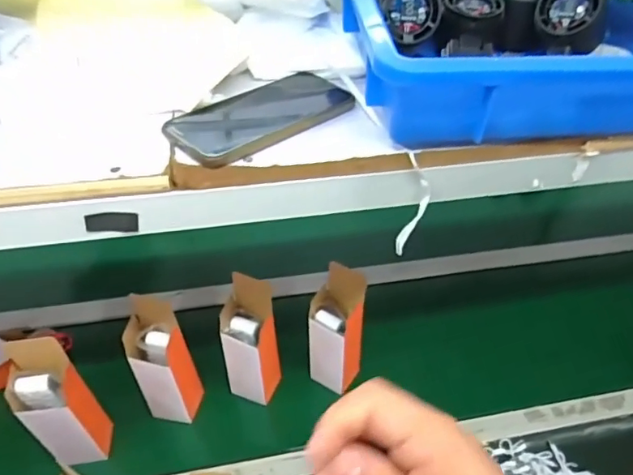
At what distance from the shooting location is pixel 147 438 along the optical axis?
0.84 m

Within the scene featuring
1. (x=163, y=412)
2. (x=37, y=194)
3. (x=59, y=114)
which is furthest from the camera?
(x=163, y=412)

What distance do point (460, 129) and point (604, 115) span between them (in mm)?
125

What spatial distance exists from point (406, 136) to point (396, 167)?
1.02 inches

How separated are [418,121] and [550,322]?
1.24 m

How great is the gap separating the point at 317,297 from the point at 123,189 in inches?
16.12

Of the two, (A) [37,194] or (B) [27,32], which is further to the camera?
(B) [27,32]

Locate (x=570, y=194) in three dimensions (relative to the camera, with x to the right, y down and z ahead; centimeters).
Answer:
(64.9, -10.9, 128.4)

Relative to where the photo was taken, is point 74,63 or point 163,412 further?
point 163,412

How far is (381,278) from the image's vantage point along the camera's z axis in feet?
4.55

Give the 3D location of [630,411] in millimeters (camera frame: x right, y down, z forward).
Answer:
(507, 281, 808)

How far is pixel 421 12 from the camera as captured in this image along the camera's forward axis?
16.94 inches

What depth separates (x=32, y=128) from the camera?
441 millimetres

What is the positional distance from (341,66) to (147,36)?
180mm

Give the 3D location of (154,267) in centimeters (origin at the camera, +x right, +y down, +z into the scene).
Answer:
(-57.8, 10.9, 190.5)

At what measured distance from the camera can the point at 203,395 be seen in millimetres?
854

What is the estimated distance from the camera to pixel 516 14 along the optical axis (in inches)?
19.25

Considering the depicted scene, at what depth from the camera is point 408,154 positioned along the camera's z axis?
1.368ft

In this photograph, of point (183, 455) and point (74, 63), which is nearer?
point (74, 63)

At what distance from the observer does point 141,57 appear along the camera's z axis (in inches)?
18.78

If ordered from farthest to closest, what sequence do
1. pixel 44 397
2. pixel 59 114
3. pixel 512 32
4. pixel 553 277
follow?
pixel 553 277 > pixel 44 397 > pixel 512 32 > pixel 59 114

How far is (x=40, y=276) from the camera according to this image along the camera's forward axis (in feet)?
5.57

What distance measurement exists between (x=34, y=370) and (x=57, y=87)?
1.277 ft
